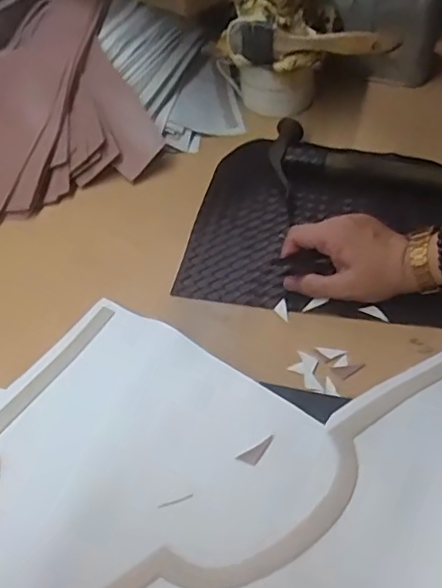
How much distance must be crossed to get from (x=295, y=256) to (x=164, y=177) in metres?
0.192

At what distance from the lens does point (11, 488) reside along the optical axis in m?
0.424

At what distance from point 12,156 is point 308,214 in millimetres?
292

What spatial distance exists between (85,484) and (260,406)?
139 mm

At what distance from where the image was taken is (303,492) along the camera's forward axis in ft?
1.242

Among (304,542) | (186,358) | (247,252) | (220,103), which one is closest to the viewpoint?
(304,542)

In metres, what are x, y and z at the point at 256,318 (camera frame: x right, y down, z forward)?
(0.034, 0.024, 0.504)

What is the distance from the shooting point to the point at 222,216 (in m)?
0.587

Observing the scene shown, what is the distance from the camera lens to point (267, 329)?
49.5 cm

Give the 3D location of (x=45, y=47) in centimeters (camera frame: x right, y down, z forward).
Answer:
(-16.6, -23.8, 63.5)

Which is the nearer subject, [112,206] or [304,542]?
[304,542]

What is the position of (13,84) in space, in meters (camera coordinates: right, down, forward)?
(-0.197, -0.201, 0.635)

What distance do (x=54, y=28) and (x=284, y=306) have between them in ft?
1.203

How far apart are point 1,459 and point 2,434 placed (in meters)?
0.021

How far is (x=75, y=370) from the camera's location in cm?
48.4

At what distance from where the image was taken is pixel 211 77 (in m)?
0.704

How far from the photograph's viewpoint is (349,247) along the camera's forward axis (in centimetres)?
48.4

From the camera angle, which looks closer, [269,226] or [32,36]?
[269,226]

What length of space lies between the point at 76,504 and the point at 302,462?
0.542 ft

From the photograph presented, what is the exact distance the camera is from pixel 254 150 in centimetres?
66.9

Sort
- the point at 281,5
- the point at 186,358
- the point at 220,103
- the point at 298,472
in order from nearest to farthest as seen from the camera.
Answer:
the point at 298,472 < the point at 186,358 < the point at 281,5 < the point at 220,103

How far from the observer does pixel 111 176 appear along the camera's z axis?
0.628m

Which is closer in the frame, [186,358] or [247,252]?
[186,358]
